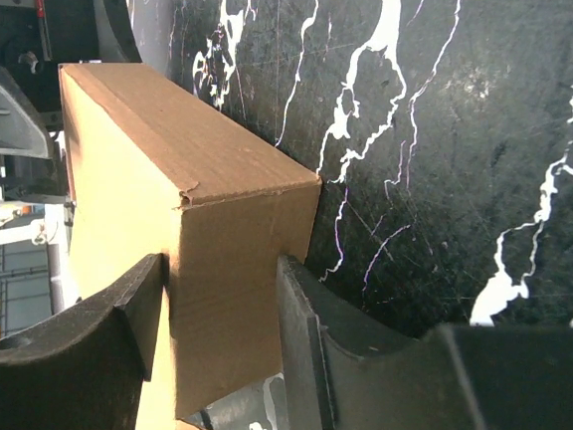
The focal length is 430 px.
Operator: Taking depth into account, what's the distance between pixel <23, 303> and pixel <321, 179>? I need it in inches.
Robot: 122.2in
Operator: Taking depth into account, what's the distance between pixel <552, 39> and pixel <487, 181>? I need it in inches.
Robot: 1.1in
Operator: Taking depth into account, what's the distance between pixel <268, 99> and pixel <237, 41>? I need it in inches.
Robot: 1.5in
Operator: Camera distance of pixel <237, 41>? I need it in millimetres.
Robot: 189mm
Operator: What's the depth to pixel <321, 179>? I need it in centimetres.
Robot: 14.4cm
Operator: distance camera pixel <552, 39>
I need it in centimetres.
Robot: 7.9cm
